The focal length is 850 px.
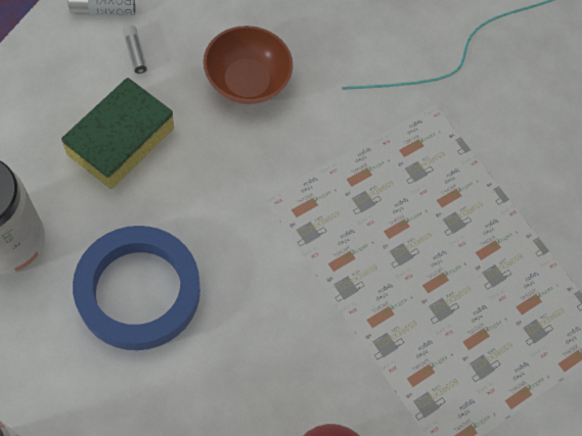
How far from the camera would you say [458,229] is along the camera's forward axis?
824mm

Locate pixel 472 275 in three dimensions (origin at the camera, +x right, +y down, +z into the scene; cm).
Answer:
(17.3, 5.5, 80.6)

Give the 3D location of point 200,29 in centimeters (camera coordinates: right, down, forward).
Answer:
(-9.3, -19.7, 89.3)

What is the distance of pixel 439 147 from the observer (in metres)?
0.86

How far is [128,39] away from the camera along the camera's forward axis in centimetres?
86.6

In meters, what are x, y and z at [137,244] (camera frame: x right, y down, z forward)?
(-0.138, 0.024, 0.772)

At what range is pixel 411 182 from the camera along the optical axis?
2.759 ft

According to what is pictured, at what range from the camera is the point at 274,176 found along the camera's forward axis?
0.83 meters

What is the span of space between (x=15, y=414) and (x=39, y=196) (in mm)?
203

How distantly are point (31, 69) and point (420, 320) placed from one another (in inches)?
17.93

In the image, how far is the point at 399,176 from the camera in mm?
842

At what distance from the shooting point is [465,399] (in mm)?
757

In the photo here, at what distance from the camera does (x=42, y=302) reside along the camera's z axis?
76.4 centimetres

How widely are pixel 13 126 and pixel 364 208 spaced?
34.8cm

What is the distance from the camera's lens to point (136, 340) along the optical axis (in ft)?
2.40
